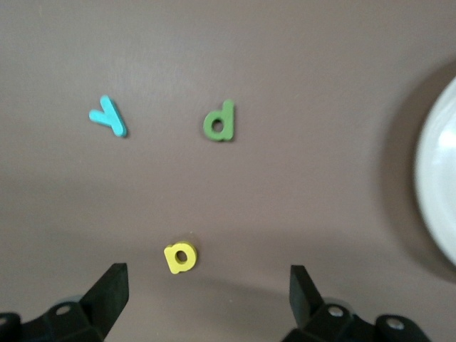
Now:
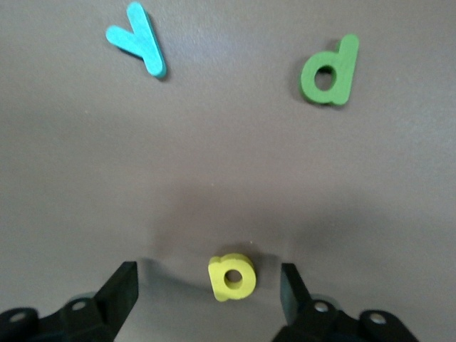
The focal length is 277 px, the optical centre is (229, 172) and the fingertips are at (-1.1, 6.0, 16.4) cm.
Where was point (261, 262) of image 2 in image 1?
[199, 245]
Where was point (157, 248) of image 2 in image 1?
[131, 245]
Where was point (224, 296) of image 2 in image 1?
[176, 270]
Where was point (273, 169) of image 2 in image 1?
[196, 183]
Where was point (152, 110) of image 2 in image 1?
[120, 156]
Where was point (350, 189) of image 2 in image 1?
[243, 190]
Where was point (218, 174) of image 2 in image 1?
[164, 190]
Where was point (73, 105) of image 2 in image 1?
[71, 158]
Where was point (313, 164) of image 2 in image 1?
[219, 177]
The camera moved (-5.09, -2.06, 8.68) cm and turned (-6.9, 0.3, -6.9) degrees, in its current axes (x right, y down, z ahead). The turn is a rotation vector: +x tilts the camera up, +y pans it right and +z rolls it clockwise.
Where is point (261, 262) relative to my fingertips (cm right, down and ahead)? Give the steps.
Match in image 1: (199, 245)
Lens distortion: small
Without the rotation = (199, 245) rotated by (6.9, -0.3, 6.9) degrees = (192, 206)
Disparity in x = 192 - 261 = -69 px
Pixels from centre = 192 - 229 = -37 px
Depth = (focal length * move right - pixels from centre * move ahead) / disparity = (277 * (-5.09) - (-37) * 8.68) / (-69) = (-1409.93 - (-321.16)) / (-69) = -1088.77 / (-69) = 15.8 cm
Right of the camera = (x - centre x) * depth / focal length = (261 - 229) * 15.8 / 277 = 1.8 cm
Down from the camera = (y - centre y) * depth / focal length = (262 - 172) * 15.8 / 277 = 5.1 cm
Offset = (right, down, depth) - fingertips = (1.8, 5.1, 15.8) - (-1.1, 6.0, 16.4) = (2.9, -0.9, -0.6) cm
Between the fingers? maybe
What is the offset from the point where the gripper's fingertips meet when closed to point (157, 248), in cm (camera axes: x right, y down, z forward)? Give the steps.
Match in image 1: (131, 245)
Lens distortion: small
Without the rotation = (131, 245) rotated by (6.9, -0.3, 6.9) degrees = (126, 198)
Disparity in y = 198 - 248 = -50 px
Pixels from centre = 198 - 172 = 26 px
Depth = (focal length * move down - pixels from centre * move ahead) / disparity = (277 * (-2.06) - 26 * 8.68) / (-50) = (-570.62 - 225.68) / (-50) = -796.3 / (-50) = 15.9 cm
Right of the camera = (x - centre x) * depth / focal length = (157 - 229) * 15.9 / 277 = -4.1 cm
Down from the camera = (y - centre y) * depth / focal length = (248 - 172) * 15.9 / 277 = 4.4 cm
Offset = (right, down, depth) - fingertips = (-4.1, 4.4, 15.9) - (-1.1, 6.0, 16.4) = (-3.0, -1.6, -0.5) cm
Between the fingers? maybe
